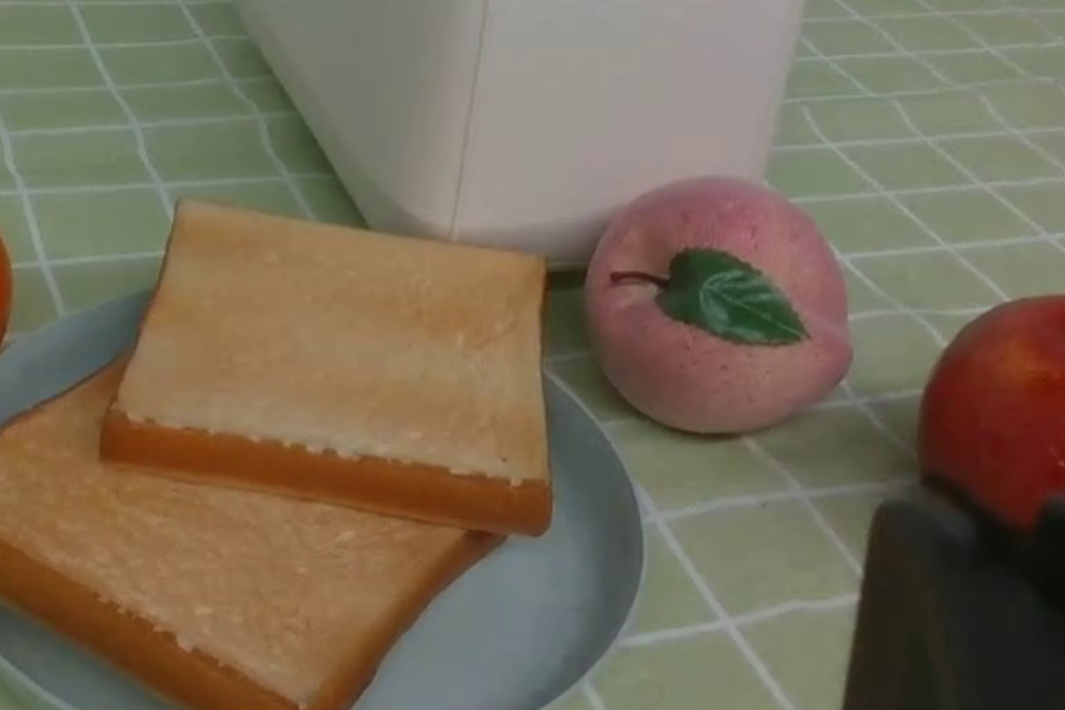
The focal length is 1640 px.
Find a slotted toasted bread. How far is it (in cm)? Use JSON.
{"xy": [336, 364], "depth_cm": 43.3}
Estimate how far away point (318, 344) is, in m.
0.440
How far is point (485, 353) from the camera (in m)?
0.450
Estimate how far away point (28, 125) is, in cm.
60.1
